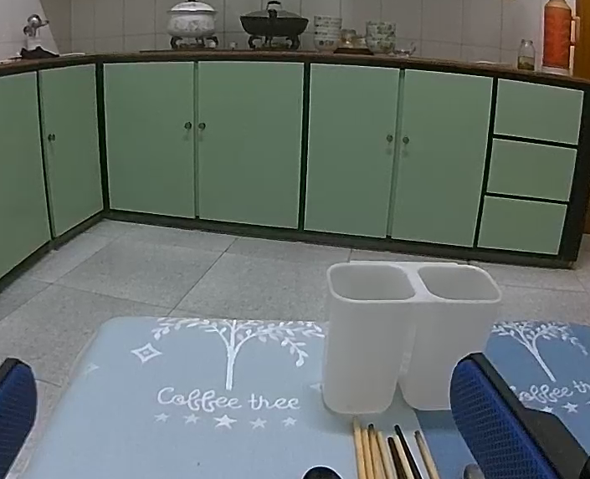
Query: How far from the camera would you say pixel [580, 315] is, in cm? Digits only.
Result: 166.0
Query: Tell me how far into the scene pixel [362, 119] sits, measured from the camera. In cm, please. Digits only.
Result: 196.3
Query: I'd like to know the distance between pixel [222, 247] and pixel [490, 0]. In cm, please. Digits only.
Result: 172.6
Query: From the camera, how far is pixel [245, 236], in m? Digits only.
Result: 2.258
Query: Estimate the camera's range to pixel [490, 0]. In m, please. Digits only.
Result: 2.153
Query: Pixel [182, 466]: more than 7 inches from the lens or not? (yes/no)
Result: Yes
